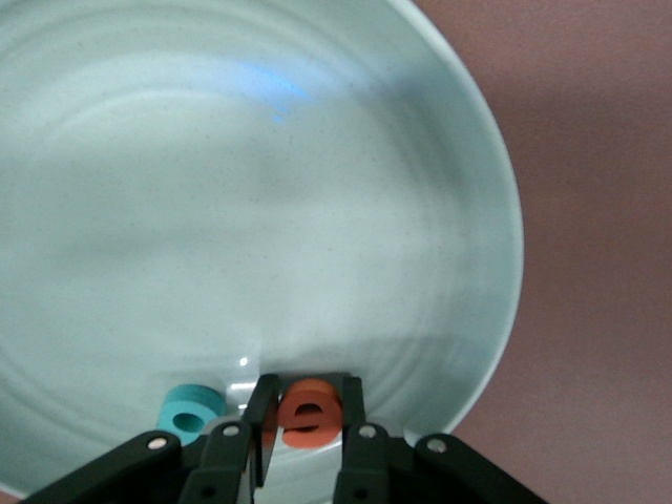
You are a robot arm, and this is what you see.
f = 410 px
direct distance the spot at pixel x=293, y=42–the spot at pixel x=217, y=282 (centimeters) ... 7.8
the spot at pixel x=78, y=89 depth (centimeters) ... 11.0
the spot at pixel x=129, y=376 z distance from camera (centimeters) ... 15.2
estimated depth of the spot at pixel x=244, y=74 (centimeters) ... 11.1
